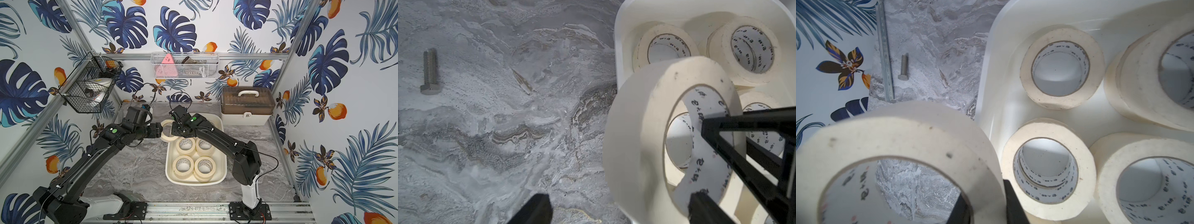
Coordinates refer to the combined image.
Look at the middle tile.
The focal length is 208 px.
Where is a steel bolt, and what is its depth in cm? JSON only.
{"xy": [430, 71], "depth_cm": 31.2}
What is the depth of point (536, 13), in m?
0.38
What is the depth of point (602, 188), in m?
0.32
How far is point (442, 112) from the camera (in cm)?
31.3
